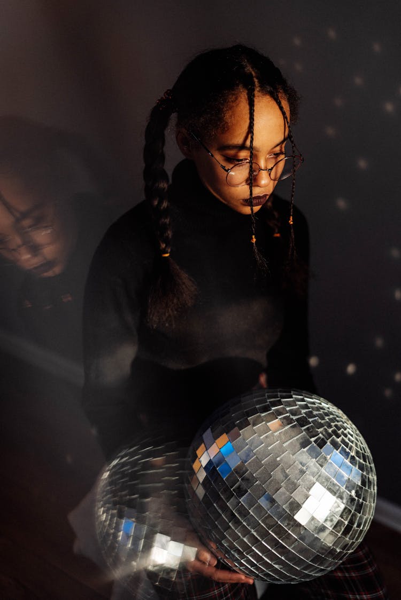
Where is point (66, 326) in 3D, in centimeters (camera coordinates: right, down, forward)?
(-26, 5, 86)

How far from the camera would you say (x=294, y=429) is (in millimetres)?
642

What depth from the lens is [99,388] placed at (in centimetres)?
86

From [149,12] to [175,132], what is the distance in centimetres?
18

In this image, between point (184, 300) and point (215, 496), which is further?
point (184, 300)

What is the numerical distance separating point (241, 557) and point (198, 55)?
747mm

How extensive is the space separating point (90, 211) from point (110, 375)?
31 cm

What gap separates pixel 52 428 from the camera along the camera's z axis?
1.12m

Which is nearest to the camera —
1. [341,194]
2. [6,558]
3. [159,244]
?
[159,244]

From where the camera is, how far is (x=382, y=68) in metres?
0.79

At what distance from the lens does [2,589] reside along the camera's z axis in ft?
3.51

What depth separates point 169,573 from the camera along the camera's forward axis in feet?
2.41

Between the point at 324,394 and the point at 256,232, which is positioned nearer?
the point at 256,232

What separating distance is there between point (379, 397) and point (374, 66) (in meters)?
0.83

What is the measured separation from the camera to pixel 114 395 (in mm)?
882

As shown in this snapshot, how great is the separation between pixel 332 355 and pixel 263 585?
1.92 ft

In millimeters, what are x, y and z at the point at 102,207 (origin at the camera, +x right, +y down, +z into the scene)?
(-170, -161, 771)

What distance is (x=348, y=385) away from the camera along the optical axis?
125 cm

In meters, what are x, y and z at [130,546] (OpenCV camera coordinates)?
(-0.11, 0.40, 0.73)

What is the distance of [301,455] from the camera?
62 centimetres

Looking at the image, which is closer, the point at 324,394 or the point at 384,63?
the point at 384,63

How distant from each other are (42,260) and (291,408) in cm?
47

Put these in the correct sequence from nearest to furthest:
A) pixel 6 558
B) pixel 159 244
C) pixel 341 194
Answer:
pixel 159 244
pixel 341 194
pixel 6 558
